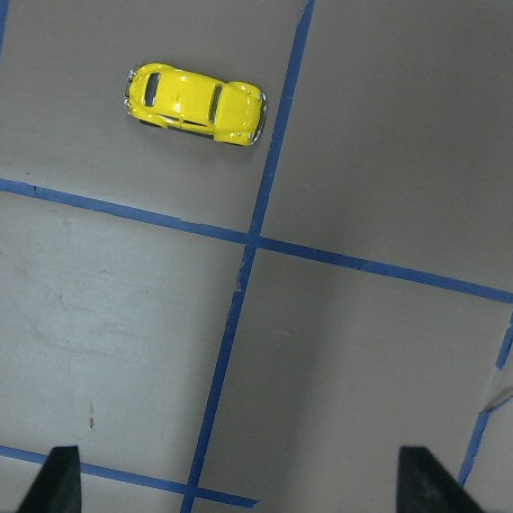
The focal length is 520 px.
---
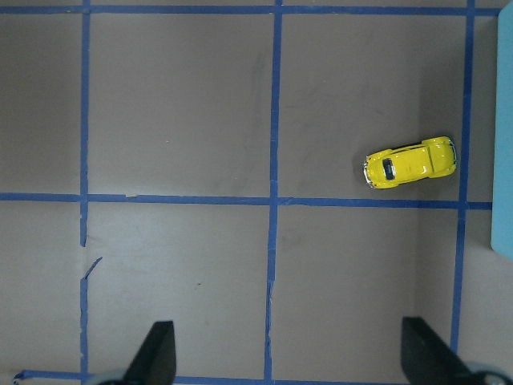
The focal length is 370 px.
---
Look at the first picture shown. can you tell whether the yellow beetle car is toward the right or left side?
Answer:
left
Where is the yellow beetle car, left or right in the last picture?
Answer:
right
